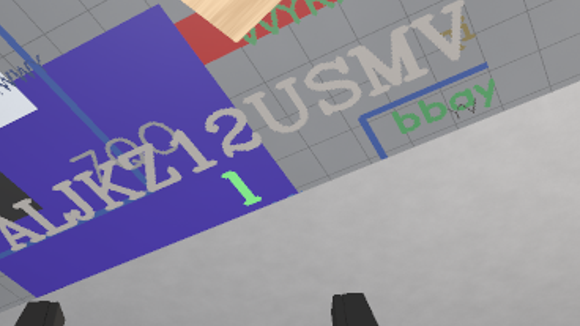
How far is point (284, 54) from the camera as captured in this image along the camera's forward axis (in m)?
0.287

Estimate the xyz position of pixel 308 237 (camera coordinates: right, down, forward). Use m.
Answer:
(0.043, 0.176, 1.565)

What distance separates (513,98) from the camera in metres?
0.313

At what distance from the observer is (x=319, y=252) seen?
1608 millimetres

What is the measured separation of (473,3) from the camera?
0.907ft

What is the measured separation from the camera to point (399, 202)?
1502 millimetres

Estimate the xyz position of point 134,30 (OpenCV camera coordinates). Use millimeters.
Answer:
(-65, -56, 274)

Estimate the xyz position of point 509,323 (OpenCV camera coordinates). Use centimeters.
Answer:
(61.8, 45.2, 187.8)

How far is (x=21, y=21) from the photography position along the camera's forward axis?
267 millimetres

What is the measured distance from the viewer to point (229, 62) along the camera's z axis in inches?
11.33

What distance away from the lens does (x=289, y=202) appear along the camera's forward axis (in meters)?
1.478

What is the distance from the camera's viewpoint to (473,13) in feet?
0.918
